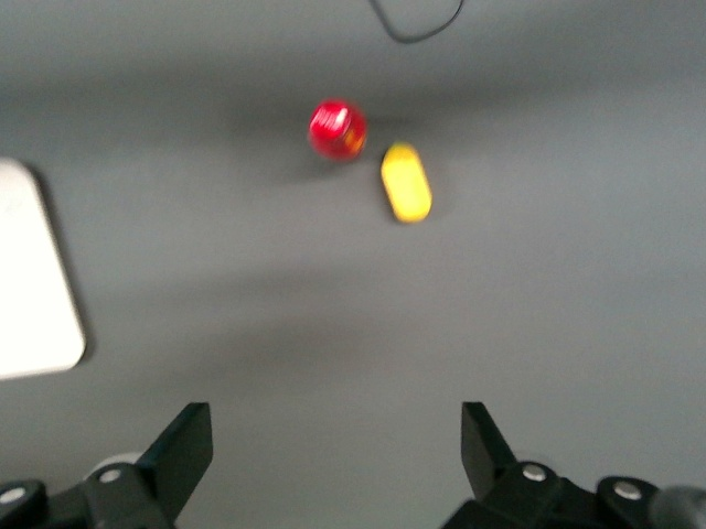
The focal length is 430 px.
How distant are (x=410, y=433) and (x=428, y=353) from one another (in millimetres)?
119

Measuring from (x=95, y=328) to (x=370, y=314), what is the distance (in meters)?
0.356

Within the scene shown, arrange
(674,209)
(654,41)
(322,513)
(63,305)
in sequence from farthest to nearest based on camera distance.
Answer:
(322,513), (63,305), (674,209), (654,41)

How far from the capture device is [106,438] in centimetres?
57.9

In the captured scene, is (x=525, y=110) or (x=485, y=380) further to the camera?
(x=485, y=380)

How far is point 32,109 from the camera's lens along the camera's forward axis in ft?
1.608

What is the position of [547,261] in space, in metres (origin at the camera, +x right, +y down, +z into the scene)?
(0.233, -0.004, 0.520)

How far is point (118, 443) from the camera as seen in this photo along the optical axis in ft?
1.906

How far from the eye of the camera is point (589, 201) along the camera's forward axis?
504mm

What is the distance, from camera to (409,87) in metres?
0.481

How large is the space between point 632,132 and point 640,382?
1.049 feet

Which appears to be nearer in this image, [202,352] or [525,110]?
[525,110]

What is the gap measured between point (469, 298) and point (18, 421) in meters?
0.629

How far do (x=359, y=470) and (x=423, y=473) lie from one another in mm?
89

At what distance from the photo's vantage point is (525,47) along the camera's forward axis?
47.1cm

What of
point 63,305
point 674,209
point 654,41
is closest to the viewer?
point 654,41

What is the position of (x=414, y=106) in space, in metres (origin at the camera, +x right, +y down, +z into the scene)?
(0.064, -0.182, 0.485)

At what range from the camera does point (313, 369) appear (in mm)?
554

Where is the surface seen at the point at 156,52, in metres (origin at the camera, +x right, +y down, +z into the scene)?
(-0.228, -0.241, 0.476)

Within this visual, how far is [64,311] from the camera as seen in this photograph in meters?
0.541

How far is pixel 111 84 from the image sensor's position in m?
0.484
